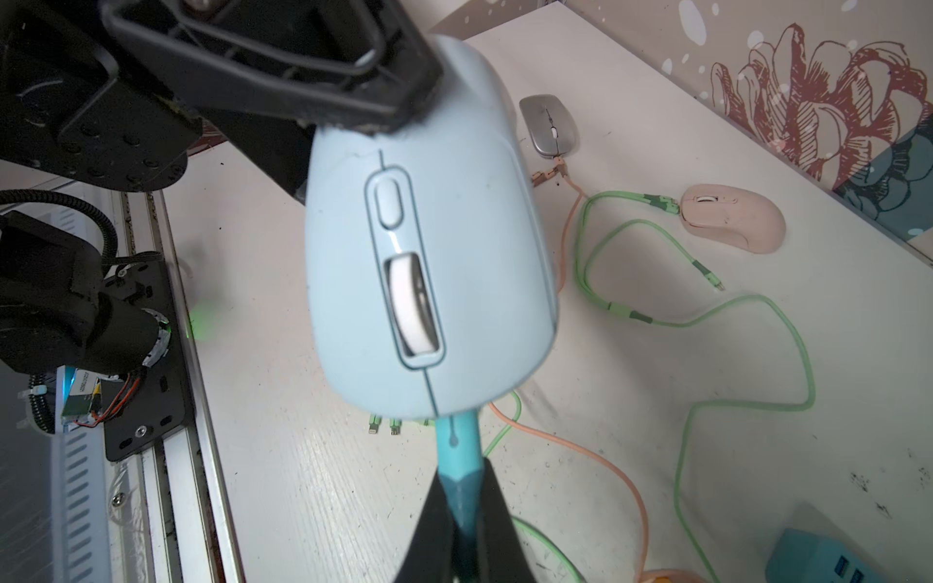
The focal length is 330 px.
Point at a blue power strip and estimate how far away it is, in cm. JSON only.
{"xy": [808, 557], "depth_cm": 23.0}
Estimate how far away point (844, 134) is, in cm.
39.1
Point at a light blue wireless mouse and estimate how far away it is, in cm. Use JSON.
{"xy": [432, 300], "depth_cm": 6.6}
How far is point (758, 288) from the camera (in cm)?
34.5
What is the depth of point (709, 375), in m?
0.31
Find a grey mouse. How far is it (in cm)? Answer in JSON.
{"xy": [549, 120], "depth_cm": 43.0}
